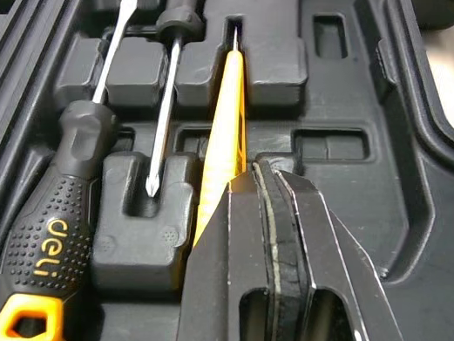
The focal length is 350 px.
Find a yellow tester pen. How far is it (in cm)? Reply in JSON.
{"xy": [226, 154], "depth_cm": 10.9}
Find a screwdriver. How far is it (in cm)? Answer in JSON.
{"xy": [40, 279], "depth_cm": 9.4}
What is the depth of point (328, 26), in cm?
16.3
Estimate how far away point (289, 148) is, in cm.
13.1
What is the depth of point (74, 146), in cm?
11.7
